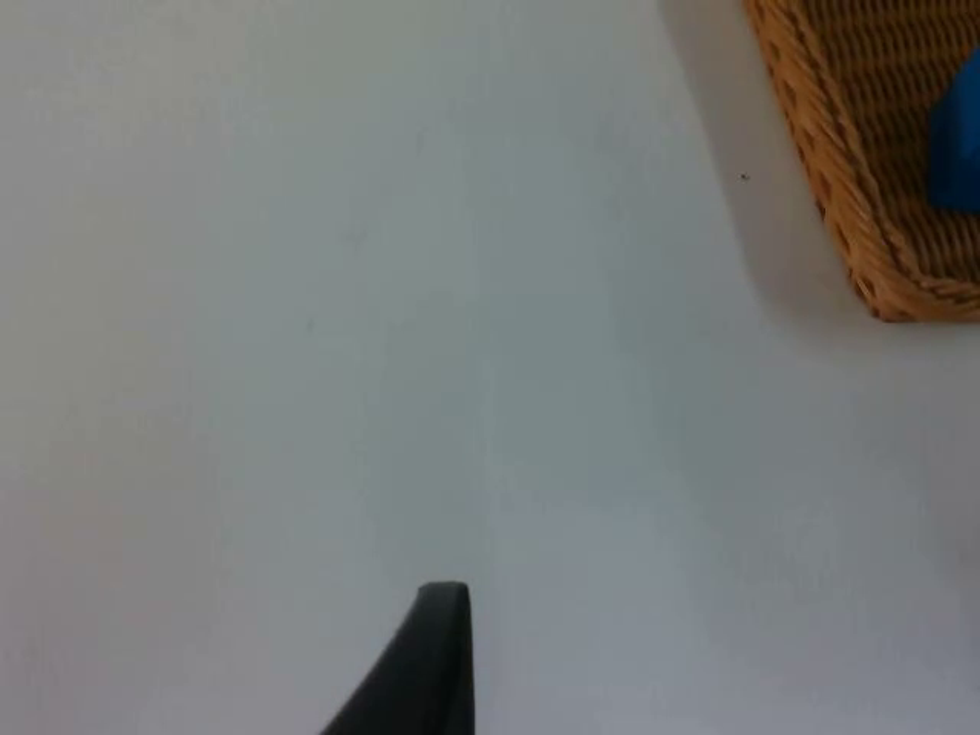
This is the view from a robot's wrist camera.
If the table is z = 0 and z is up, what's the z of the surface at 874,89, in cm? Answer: It's 1.6 cm up.
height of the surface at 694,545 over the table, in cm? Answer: Its height is 0.0 cm.
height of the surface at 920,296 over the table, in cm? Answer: Its height is 6.4 cm.
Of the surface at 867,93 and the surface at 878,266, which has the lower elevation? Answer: The surface at 867,93 is lower.
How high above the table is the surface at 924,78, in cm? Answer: Its height is 1.5 cm.
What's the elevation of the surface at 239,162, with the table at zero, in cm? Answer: Its height is 0.0 cm.
